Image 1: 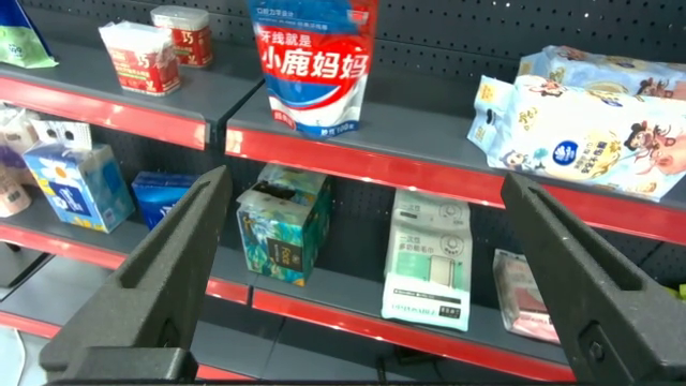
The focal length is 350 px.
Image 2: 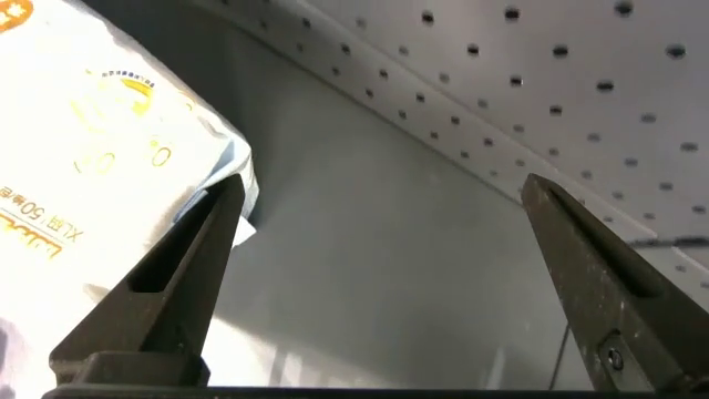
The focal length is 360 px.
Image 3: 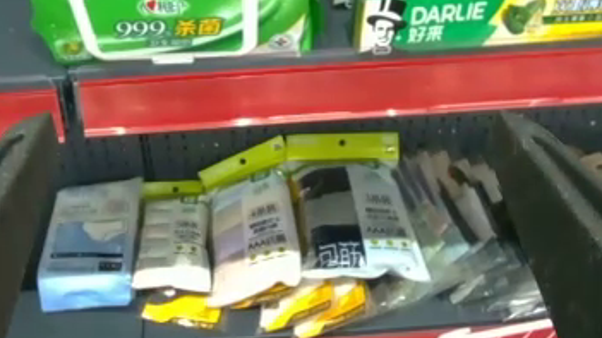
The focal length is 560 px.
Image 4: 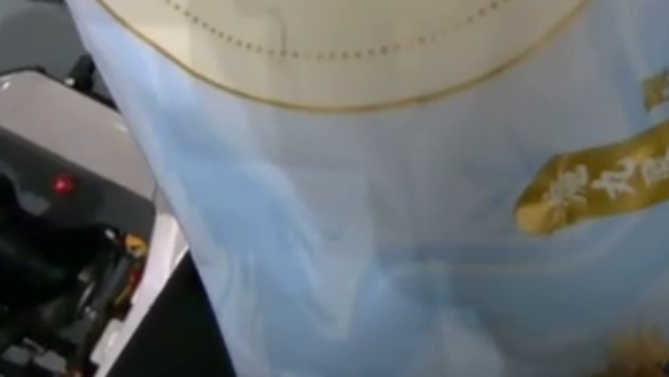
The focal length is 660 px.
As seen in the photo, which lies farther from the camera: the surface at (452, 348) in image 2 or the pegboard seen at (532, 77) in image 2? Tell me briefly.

the surface at (452, 348) in image 2

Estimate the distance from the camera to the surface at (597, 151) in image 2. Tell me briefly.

0.197 metres from the camera.

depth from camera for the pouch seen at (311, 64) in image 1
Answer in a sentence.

That's 0.433 metres.

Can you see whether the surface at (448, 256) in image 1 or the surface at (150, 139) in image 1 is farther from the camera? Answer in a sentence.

The surface at (150, 139) in image 1 is more distant.

